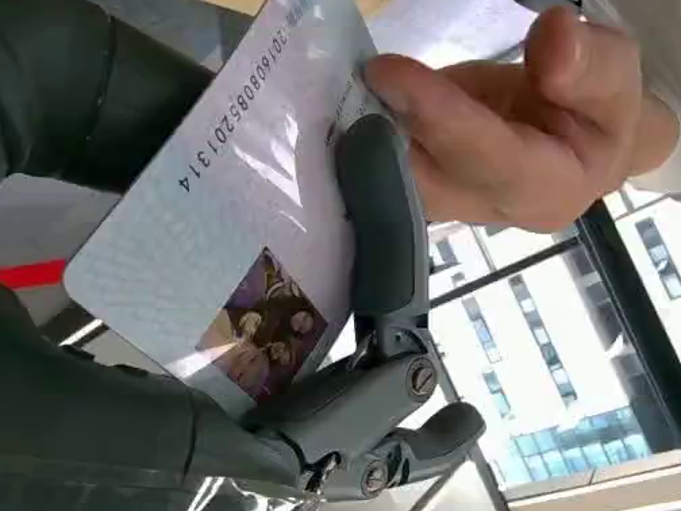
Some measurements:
Using depth, how far is pixel <630, 295> from pixel <461, 312> (centimetres)? Number only. -> 126
How far are pixel <537, 262> and pixel <389, 41> from each other (centimetres)? Number only. -> 180
Order pixel <630, 310> and pixel <461, 312> by distance to the camera: which is closest? -> pixel <630, 310>
Pixel <630, 310> is how far from pixel <447, 356> (centimetres)? Number only. -> 142
How far from the camera would you say pixel <76, 330> is (centimetres)? Number only. -> 433
